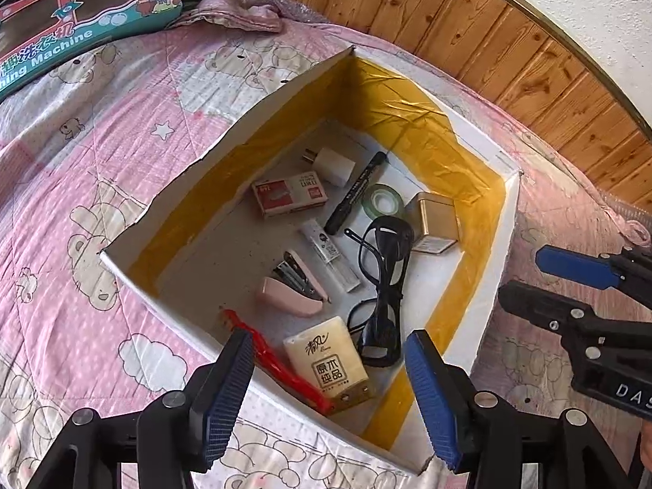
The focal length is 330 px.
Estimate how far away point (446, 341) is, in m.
0.237
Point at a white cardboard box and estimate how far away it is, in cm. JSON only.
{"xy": [490, 266], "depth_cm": 24.5}
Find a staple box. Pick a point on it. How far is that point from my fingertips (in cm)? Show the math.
Where the fingertips would meet: at (328, 336), depth: about 13.1 cm
Staple box: at (290, 195), depth: about 32.1 cm
Ahead = object depth - fingertip depth = 32.1 - 13.1 = 19.0 cm
Right of the fingertips: about -3.8 cm
Down from the fingertips: about -9.0 cm
Straight-line distance = sqrt(ahead^2 + right^2 + down^2) = sqrt(19.0^2 + (-3.8)^2 + (-9.0)^2) = 21.4 cm
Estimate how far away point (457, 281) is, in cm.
29.5
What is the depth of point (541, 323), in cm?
13.4
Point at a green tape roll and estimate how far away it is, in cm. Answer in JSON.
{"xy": [383, 201], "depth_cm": 36.8}
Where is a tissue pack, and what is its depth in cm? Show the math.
Pixel: (327, 361)
Opposite edges: (297, 374), (355, 348)
Size in pixels = sqrt((355 - 297)^2 + (374 - 348)^2) = 64 px
Real size: about 5.1 cm
Distance = focal length * real size / size in pixels = 330 * 5.1 / 64 = 26.3 cm
